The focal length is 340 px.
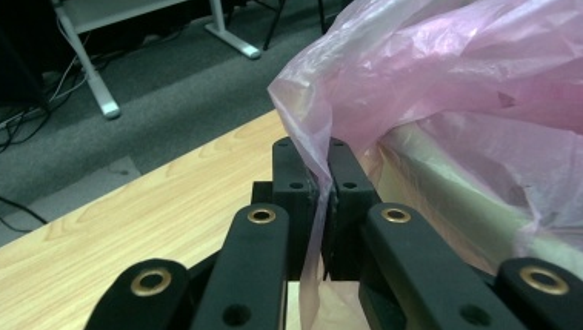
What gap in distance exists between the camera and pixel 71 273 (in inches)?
10.87

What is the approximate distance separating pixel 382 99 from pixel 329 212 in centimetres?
6.2

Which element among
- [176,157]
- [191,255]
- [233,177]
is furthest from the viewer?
[176,157]

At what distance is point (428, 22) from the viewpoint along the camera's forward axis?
0.123m

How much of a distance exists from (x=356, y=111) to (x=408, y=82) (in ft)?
0.072

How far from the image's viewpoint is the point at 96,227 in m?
0.307

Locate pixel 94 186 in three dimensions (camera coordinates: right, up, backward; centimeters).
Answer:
(-73.1, -8.0, -121.3)

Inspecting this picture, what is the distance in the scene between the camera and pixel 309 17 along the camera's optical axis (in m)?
2.160

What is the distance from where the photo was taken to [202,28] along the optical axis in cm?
208.6

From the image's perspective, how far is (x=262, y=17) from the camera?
7.095 feet

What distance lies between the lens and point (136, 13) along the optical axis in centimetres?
163.7

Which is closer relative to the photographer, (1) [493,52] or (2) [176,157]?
(1) [493,52]

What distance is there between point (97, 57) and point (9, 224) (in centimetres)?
104.4

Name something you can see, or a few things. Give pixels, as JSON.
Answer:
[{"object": "film", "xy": [317, 166]}]

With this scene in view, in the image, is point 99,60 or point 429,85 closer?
point 429,85

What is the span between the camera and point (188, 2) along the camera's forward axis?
1.978 meters

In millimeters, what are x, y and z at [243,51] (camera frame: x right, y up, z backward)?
(-263, 626, -1818)

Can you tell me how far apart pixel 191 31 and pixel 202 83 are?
2.006 ft
